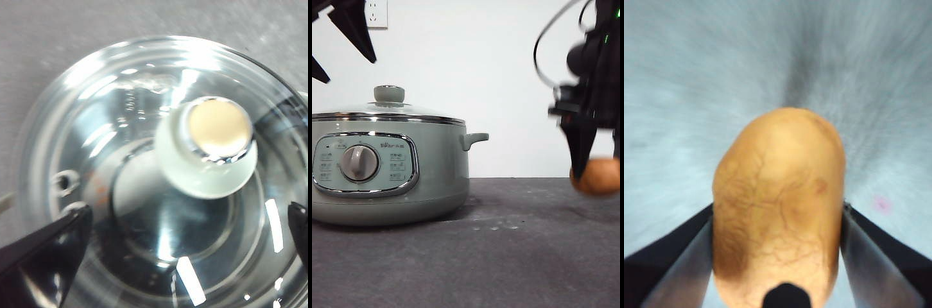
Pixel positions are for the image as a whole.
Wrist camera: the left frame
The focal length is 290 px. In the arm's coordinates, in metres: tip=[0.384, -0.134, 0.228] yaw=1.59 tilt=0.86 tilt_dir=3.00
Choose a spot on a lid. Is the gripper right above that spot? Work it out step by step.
Lid: at (174, 174)
Going straight down, the gripper lands at: (159, 264)
Offset right in the image ≈ -0.004 m
Offset up in the image ≈ 0.035 m
Image right, in the arm's axes = (cos(yaw), sin(yaw)) = (cos(1.59), sin(1.59)) = (-0.019, 1.000)
Image up, in the arm's axes = (-sin(yaw), cos(yaw)) = (-1.000, -0.019)
Move = offset right × image right + offset up × image up = -0.004 × (-0.019, 1.000) + 0.035 × (-1.000, -0.019) = (-0.035, -0.005) m
Target = tip + move = (0.384, -0.134) + (-0.035, -0.005) = (0.349, -0.139) m
Distance to move = √((-0.035)² + (-0.005)²) = 0.035 m
Lined up (within 0.02 m)? 0.035 ≥ 0.02, so no
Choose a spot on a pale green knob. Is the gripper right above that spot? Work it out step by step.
Pale green knob: at (219, 131)
Going straight down, the gripper lands at: (159, 264)
Offset right in the image ≈ 0.019 m
Offset up in the image ≈ 0.054 m
Image right, in the arm's axes = (cos(yaw), sin(yaw)) = (cos(1.59), sin(1.59)) = (-0.019, 1.000)
Image up, in the arm's axes = (-sin(yaw), cos(yaw)) = (-1.000, -0.019)
Move = offset right × image right + offset up × image up = 0.019 × (-0.019, 1.000) + 0.054 × (-1.000, -0.019) = (-0.054, 0.018) m
Target = tip + move = (0.384, -0.134) + (-0.054, 0.018) = (0.330, -0.116) m
Distance to move = √((-0.054)² + 0.018²) = 0.057 m
Lined up (within 0.02 m)? 0.057 ≥ 0.02, so no
